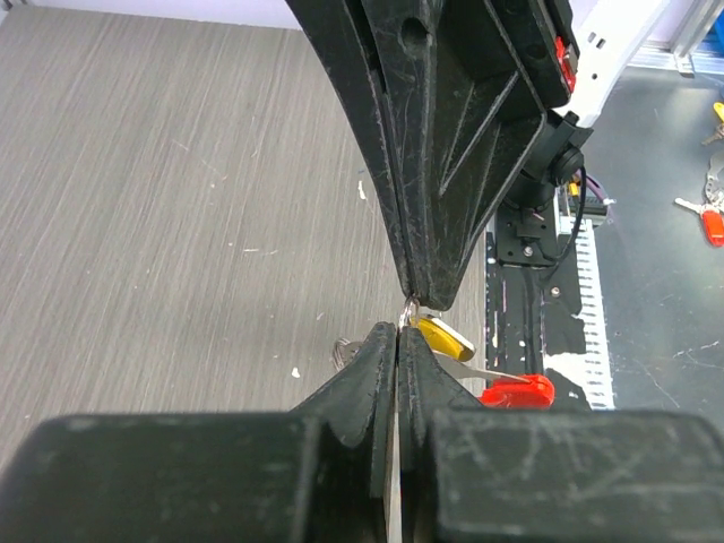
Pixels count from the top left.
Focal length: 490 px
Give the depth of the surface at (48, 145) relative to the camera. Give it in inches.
Roughly 25.3 inches from the viewpoint.
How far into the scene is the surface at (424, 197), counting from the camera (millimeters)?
Somewhere near 142 millimeters.
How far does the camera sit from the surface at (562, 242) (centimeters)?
55.4 centimeters, roughly.
